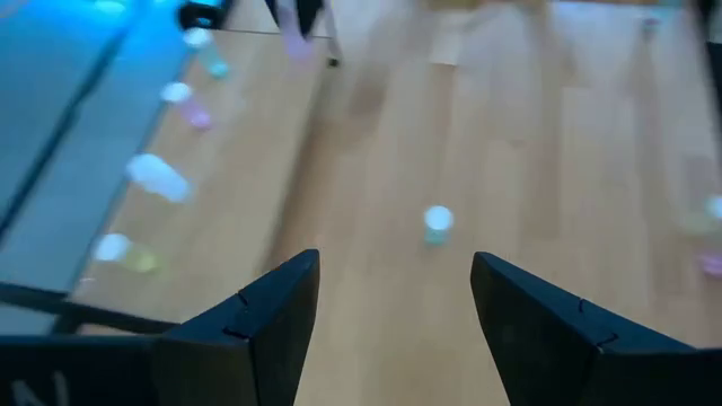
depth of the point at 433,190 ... 0.452 metres
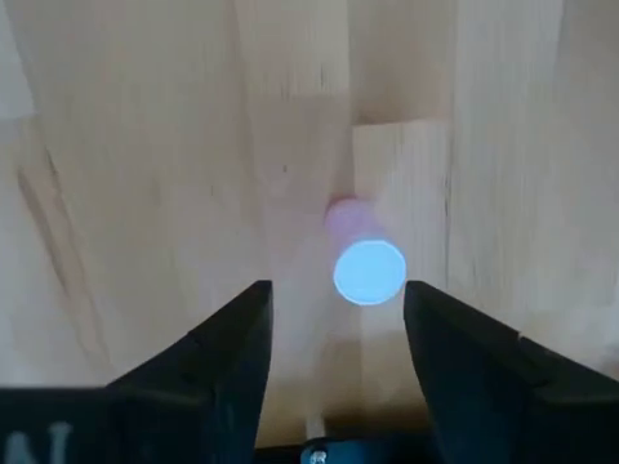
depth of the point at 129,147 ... 0.191 metres
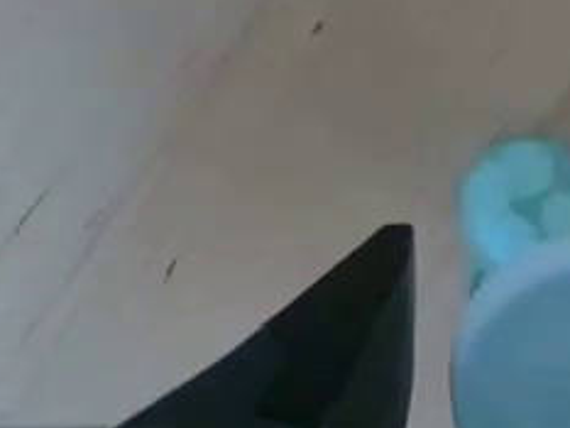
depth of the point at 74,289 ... 0.141 metres
